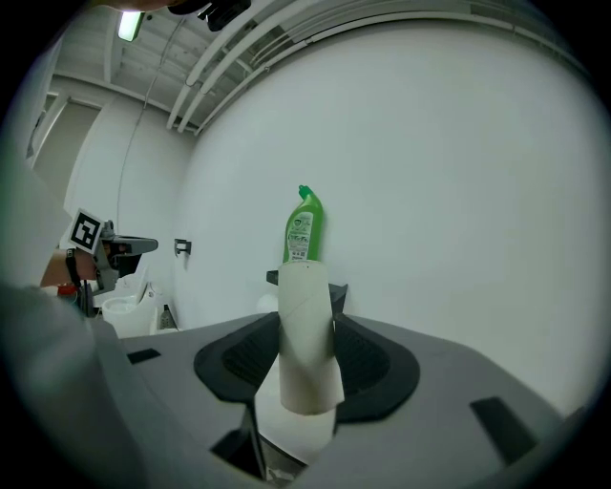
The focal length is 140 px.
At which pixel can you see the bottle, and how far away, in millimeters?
(304, 225), 337 millimeters

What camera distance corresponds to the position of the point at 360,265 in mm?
300

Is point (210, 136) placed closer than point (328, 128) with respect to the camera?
No

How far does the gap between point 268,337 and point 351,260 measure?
0.254 meters

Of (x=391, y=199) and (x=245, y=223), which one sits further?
(x=245, y=223)

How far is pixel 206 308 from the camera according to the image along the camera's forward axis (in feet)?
2.249

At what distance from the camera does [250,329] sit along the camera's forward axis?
7.8 centimetres

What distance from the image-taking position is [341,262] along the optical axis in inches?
12.72

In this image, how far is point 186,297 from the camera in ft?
3.002

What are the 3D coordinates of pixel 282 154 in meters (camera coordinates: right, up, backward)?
(-0.090, 0.318, -0.473)

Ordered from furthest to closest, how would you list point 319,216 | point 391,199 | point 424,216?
point 319,216, point 391,199, point 424,216

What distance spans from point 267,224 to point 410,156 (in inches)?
17.39

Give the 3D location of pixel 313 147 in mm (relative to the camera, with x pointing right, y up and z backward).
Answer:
(21, 292, -400)

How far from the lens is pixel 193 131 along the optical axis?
1573 mm

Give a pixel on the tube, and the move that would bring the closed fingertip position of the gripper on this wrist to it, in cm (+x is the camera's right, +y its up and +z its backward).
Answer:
(307, 334), offset (0.8, -1.7, 0.8)

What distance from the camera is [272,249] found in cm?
44.2

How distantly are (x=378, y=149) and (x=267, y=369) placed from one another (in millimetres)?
435

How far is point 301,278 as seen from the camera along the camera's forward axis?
4.26 inches

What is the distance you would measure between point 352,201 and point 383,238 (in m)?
0.109
